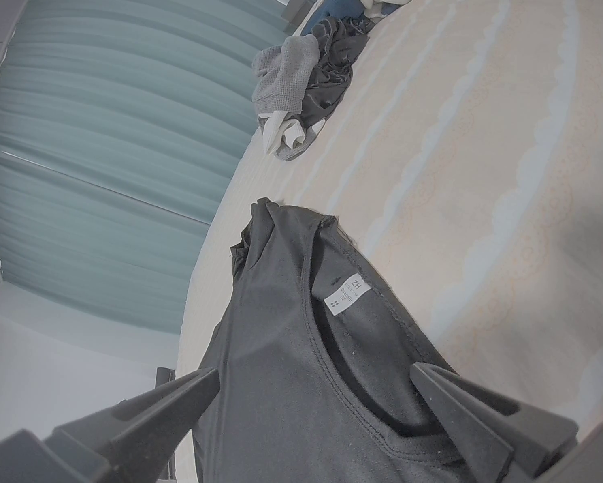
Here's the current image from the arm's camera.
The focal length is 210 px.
From this vantage point, how far off is pixel column 223, row 418, in cm? Tell me briefly. Answer: About 24.5 centimetres.
From this vantage point, how far off is pixel column 234, row 90, in cm? Tell me briefly. Answer: About 124.3 centimetres.
From this vantage point, how far off is pixel column 196, row 248, in cm? Tell me briefly. Answer: About 181.0 centimetres.
From this vantage point, how far off is pixel column 411, row 277, in cm? Tell me briefly. Answer: About 11.6 centimetres.
From this vantage point, how far off is pixel column 463, row 219, in cm? Tell me briefly. Answer: About 9.9 centimetres.
From this vantage point, how far off is pixel column 378, row 134, in cm? Tell me briefly. Answer: About 19.0 centimetres.
Depth of pixel column 166, row 187 from the viewer, in cm? Answer in a sentence. Answer: It's 145.3 centimetres away.
